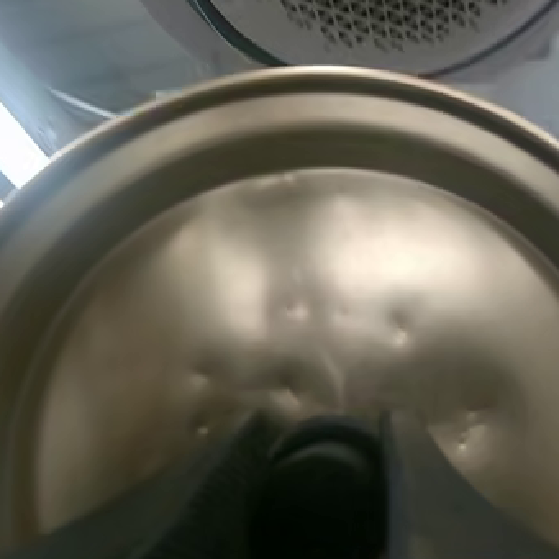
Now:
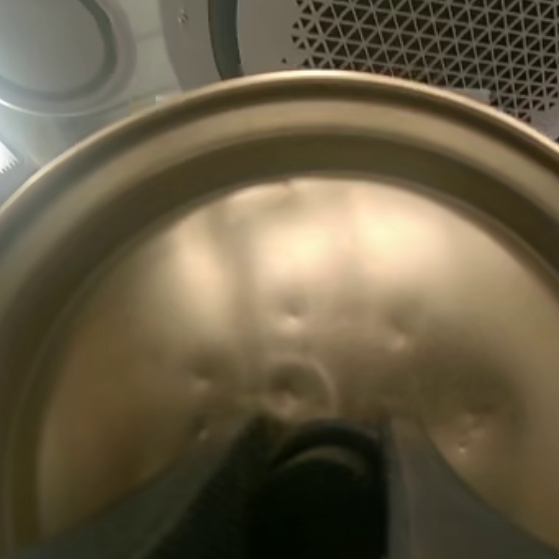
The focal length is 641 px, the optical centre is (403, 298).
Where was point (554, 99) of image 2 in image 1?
out of view
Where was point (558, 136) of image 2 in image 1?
[505, 37]
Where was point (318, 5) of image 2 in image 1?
out of view
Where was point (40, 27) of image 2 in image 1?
out of view
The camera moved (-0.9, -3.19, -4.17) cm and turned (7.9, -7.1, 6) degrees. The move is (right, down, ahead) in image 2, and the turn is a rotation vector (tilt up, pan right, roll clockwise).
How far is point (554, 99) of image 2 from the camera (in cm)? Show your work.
Match in image 1: out of view, so can't triangulate
Depth ≈ 126.4 cm
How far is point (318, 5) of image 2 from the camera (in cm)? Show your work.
Match in image 1: out of view, so can't triangulate
Depth ≈ 104.0 cm
